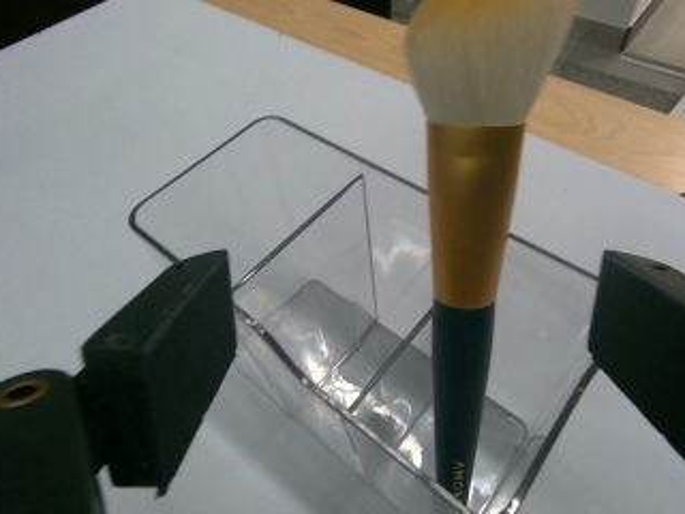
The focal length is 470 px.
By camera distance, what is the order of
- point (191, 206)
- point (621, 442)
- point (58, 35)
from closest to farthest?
point (191, 206) → point (621, 442) → point (58, 35)

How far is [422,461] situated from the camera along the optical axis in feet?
0.59

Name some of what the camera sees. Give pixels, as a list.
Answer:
- makeup brush (474, 215)
- clear plastic organizer (313, 247)

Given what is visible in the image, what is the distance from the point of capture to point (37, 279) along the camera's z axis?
0.27m

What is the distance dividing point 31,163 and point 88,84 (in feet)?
0.30

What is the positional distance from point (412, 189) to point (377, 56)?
306 millimetres

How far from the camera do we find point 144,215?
14.2cm

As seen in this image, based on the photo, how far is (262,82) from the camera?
0.36 meters

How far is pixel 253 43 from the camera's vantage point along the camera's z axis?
0.39m

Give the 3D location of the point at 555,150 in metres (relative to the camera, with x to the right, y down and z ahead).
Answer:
(0.130, -0.065, 0.276)

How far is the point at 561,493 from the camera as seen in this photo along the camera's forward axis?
6.69 inches

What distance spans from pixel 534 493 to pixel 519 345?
2.45 inches

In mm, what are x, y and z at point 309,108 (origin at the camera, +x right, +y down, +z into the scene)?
(-23, -106, 332)

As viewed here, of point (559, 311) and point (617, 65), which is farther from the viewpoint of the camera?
point (617, 65)

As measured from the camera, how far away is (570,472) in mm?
174

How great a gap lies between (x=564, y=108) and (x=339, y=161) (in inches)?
10.09

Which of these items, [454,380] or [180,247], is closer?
[454,380]

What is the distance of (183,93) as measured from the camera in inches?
14.18
